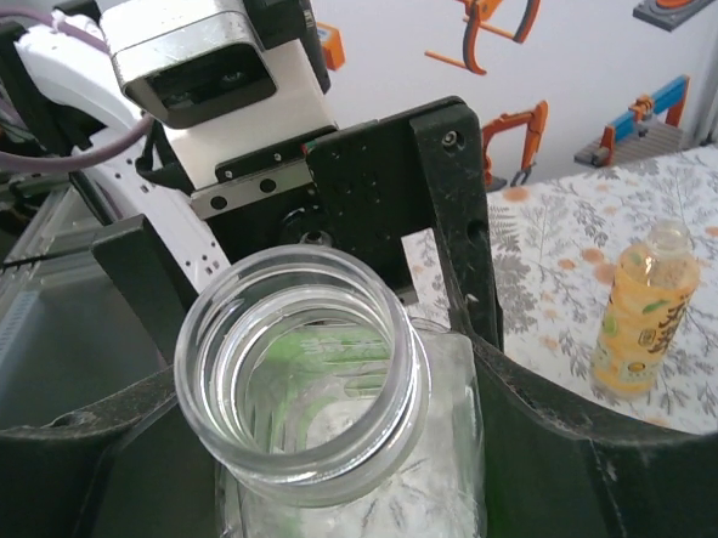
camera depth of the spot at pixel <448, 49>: 69.9 cm
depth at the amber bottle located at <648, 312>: 40.5 cm
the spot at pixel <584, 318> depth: 58.4 cm
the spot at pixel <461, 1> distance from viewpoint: 65.7 cm
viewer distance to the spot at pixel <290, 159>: 17.9 cm
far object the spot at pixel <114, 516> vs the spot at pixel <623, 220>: The spot at pixel <623, 220>
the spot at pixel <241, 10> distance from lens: 13.5 cm
